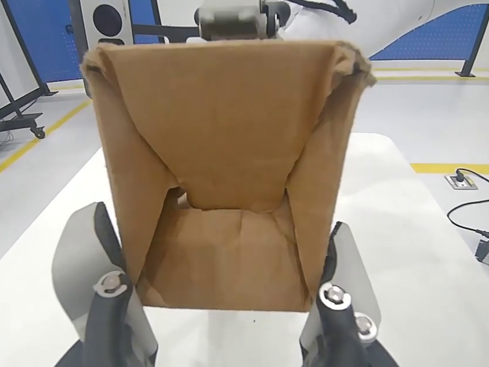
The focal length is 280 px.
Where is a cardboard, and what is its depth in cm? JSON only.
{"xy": [224, 143], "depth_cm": 8.7}
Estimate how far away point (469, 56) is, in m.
2.32
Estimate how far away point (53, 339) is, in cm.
26.8
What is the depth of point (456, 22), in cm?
217.1
